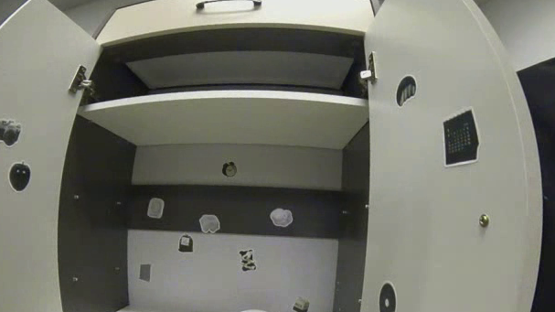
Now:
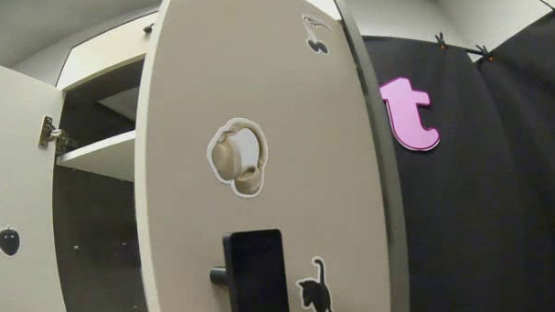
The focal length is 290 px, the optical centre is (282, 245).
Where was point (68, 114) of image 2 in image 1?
[99, 68]
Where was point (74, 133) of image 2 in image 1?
[98, 87]
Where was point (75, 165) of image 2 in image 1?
[93, 117]
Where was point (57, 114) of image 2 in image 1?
[90, 66]
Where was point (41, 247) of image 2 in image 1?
[48, 189]
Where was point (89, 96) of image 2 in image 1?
[122, 56]
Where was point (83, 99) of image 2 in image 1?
[116, 57]
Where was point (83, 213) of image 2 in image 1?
[90, 166]
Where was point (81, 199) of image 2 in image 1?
[90, 151]
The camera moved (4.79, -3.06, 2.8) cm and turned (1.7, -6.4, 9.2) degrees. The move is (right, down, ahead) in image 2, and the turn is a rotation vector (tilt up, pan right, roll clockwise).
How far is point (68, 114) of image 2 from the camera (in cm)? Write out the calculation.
Match in image 1: (99, 68)
Lens distortion: too large to triangulate
Depth ≈ 39.2 cm
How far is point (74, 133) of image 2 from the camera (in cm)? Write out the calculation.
Match in image 1: (98, 87)
Lens distortion: too large to triangulate
Depth ≈ 42.0 cm
